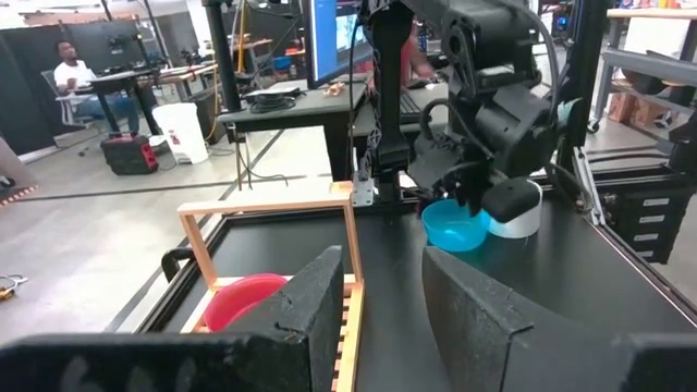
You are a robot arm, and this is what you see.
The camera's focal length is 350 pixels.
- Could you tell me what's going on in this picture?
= A black robot arm hovers over bowls on a dark tabletop with a wooden rack, in a workshop-like room where a person sits at a desk in the background.
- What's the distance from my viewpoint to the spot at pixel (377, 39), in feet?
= 1.9
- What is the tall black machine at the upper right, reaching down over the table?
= A robot arm
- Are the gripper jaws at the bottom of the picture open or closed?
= Open
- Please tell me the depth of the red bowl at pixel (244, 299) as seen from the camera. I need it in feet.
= 1.6
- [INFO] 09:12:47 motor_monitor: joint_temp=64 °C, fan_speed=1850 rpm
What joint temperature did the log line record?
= The log line recorded a joint temperature of 64 °C.
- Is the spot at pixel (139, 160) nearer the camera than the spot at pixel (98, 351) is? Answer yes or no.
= no
